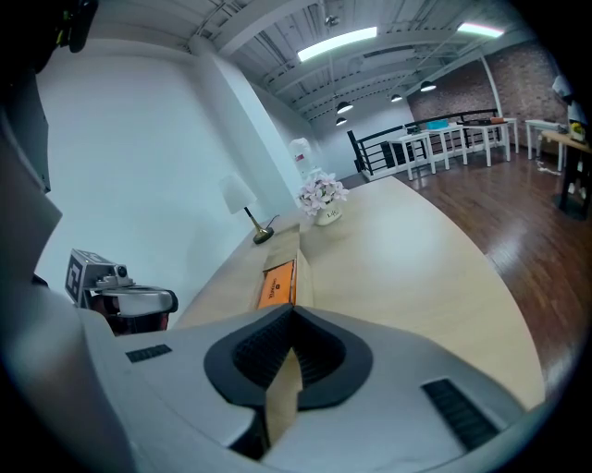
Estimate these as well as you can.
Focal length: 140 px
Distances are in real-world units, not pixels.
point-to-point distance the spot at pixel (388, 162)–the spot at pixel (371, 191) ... 3.4 metres
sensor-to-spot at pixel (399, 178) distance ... 2.3 metres
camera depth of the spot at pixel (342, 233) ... 0.5 metres
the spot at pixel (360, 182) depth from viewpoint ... 3.3 metres
